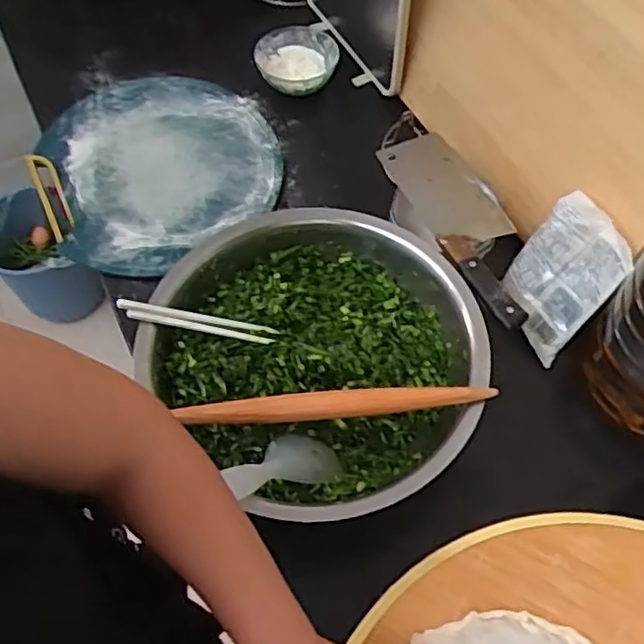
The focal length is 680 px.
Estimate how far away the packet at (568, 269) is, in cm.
74.1
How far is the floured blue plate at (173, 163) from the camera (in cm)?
91.3
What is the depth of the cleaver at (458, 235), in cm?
76.1
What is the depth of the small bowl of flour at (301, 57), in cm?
99.5
